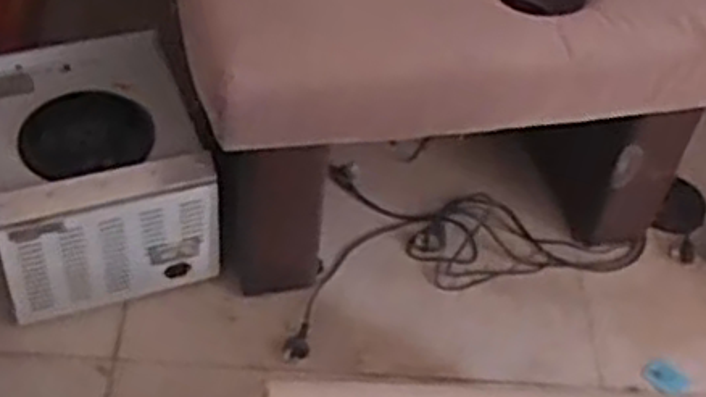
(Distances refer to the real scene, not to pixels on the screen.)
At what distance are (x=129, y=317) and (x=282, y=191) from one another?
309mm

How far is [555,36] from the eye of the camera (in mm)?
1198

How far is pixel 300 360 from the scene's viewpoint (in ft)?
5.16

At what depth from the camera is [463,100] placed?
117.4cm

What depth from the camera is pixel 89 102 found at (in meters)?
1.56

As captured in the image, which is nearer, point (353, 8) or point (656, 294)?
point (353, 8)

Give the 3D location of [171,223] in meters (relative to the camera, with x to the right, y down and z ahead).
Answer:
(-0.275, 0.038, 1.516)

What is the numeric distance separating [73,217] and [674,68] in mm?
838

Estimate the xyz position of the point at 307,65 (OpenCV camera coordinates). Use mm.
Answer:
(-50, -144, 1082)

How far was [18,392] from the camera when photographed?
139.0 centimetres

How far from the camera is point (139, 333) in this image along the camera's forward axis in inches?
60.24

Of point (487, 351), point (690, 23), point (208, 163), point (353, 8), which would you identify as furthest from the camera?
point (487, 351)

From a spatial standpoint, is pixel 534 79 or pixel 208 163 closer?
pixel 534 79

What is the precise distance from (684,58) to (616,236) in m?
0.58

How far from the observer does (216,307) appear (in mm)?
1612

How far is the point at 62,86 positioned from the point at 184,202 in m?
0.33

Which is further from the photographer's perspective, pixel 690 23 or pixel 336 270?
pixel 336 270

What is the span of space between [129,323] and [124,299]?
0.06 m

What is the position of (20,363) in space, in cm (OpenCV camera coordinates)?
(-47.2, 23.4, 141.7)

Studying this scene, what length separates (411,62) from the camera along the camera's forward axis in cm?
112.5

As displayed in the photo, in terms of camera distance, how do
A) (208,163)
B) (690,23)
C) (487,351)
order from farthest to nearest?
(487,351), (208,163), (690,23)

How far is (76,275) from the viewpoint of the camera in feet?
5.02

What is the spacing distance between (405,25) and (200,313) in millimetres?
673
